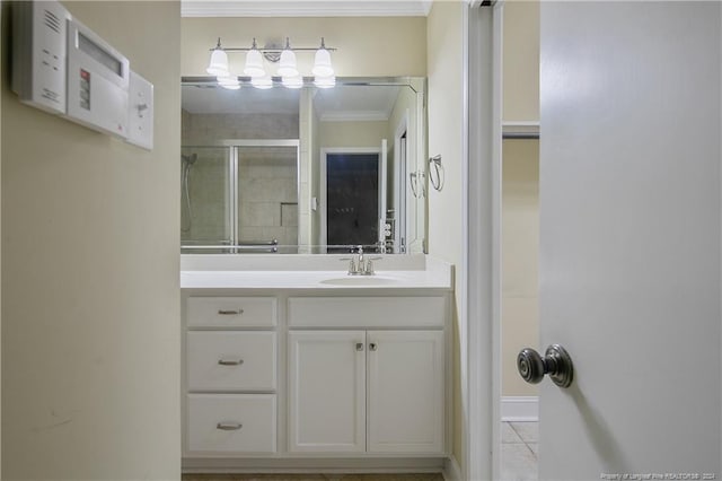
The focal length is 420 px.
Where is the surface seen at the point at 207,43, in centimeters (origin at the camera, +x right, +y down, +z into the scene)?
(-90, -115, 243)

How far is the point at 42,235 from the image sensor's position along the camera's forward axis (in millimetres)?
483

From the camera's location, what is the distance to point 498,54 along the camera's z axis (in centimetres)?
150

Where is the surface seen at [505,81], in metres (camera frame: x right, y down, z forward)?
(0.79, -0.86, 2.26)

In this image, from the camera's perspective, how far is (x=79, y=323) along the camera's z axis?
551mm

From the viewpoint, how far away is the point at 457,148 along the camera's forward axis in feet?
5.50

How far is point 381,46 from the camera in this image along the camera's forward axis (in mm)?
2439

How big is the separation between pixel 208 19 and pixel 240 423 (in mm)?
2207

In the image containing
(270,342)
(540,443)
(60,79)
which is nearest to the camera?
(60,79)

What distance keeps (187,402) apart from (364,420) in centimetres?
78

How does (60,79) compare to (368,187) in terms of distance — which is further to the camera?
(368,187)

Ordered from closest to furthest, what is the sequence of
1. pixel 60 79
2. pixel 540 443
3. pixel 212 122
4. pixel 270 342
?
pixel 60 79 → pixel 540 443 → pixel 270 342 → pixel 212 122

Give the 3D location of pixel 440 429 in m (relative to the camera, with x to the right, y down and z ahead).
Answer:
(0.35, 0.83, 1.82)

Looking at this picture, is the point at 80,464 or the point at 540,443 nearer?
the point at 80,464

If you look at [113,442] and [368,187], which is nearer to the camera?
[113,442]

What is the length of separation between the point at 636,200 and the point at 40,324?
0.71m

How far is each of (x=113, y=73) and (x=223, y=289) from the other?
52.1 inches

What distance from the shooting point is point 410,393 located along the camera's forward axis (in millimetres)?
1824

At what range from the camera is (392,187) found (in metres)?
2.48

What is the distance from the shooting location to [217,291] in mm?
1812

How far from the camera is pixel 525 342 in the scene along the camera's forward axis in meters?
2.45

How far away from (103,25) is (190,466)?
192 cm

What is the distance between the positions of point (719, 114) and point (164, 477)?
3.30 ft
